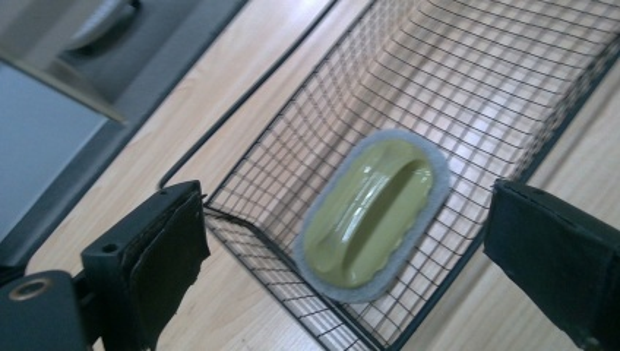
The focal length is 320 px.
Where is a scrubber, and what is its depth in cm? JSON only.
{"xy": [375, 206], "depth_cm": 21.2}
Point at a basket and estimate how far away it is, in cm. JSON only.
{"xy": [477, 73], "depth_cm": 26.5}
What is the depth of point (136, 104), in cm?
133.1
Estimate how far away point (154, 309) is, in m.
0.066
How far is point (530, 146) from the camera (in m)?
0.232
